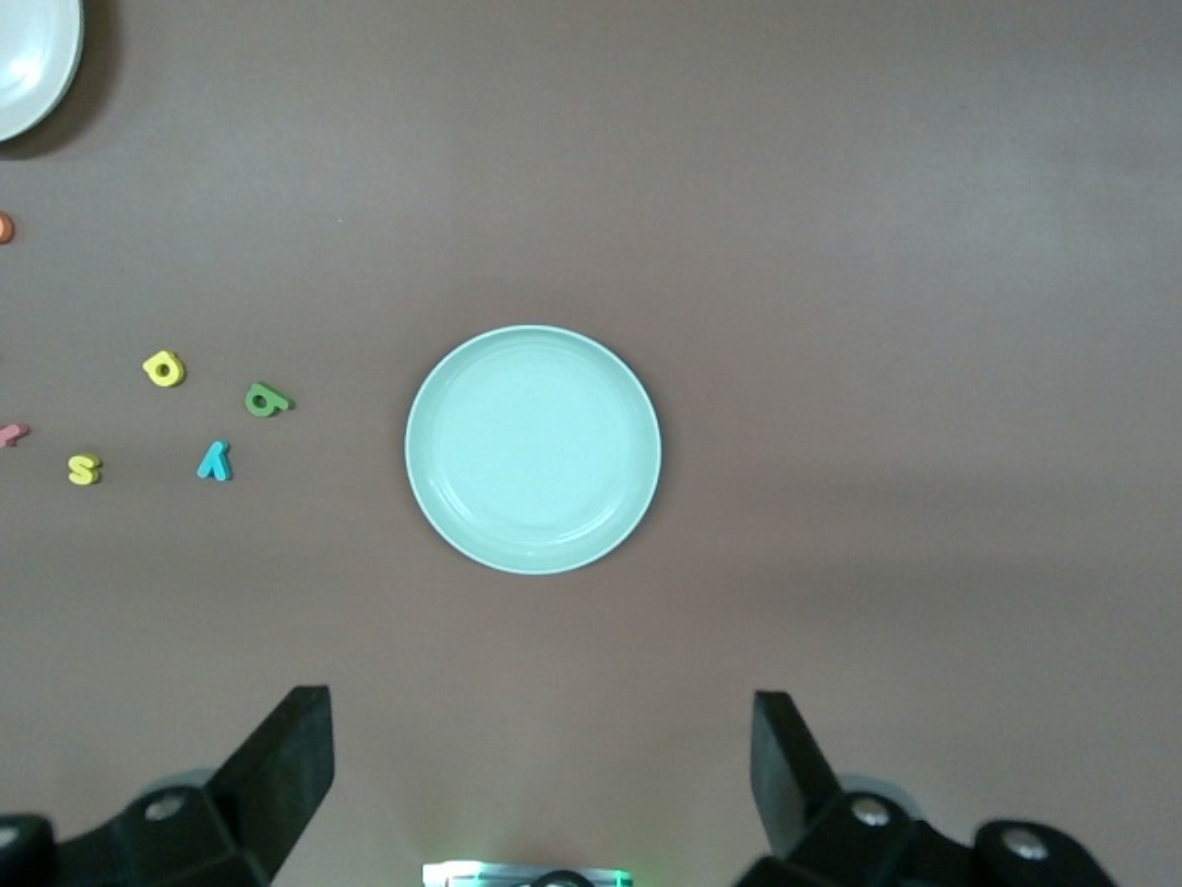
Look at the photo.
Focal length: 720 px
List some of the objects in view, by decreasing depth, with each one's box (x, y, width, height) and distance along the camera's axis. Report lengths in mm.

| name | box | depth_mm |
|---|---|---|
| blue letter | [196, 440, 37, 42] | 578 |
| yellow letter | [68, 453, 34, 33] | 577 |
| turquoise plate | [404, 325, 257, 250] | 576 |
| yellow letter | [142, 349, 43, 37] | 569 |

